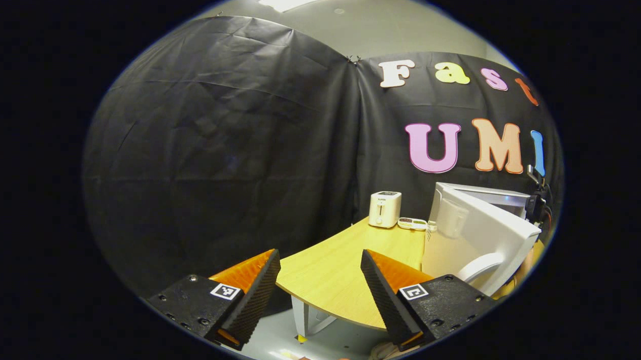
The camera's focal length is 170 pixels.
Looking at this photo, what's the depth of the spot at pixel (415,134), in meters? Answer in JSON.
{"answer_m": 0.726}
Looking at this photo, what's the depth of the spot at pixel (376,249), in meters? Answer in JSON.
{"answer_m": 0.451}
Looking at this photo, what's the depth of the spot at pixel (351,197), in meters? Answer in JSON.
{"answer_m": 0.931}
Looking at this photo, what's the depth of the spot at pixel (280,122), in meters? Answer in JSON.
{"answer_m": 0.560}
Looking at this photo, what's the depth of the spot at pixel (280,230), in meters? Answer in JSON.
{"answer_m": 0.574}
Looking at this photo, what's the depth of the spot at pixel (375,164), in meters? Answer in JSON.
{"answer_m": 0.907}
